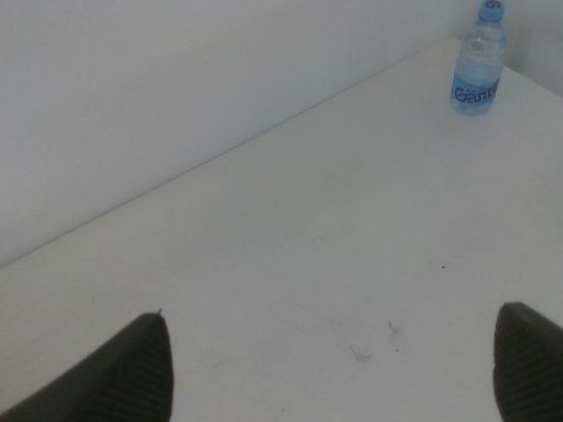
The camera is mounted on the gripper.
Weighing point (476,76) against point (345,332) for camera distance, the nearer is point (345,332).
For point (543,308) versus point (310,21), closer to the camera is point (543,308).
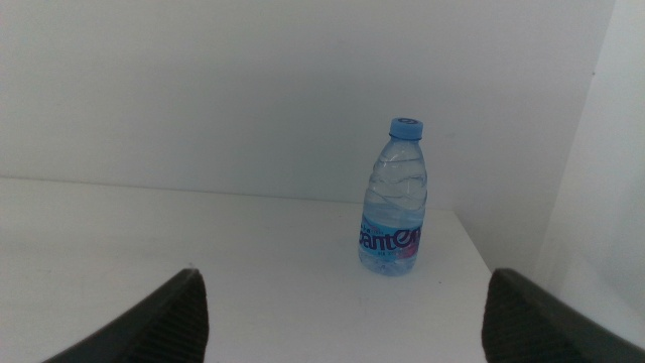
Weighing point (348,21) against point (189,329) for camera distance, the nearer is point (189,329).
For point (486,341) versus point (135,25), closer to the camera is point (486,341).
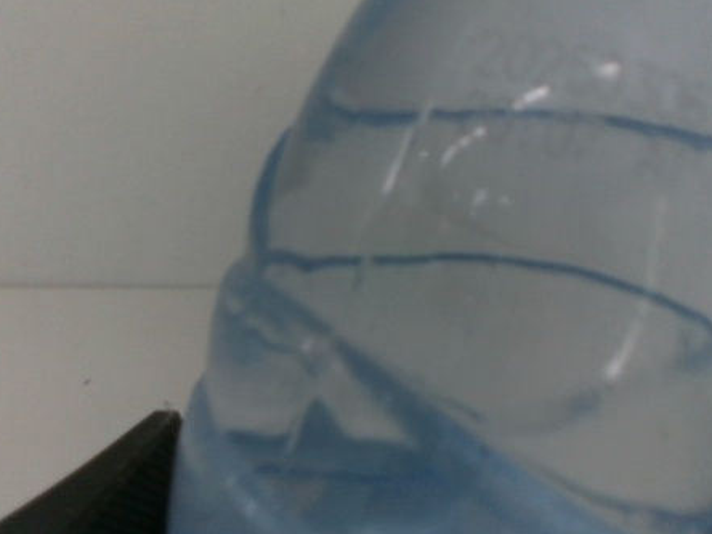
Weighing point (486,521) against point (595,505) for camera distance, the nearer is point (486,521).
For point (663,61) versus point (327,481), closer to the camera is point (327,481).
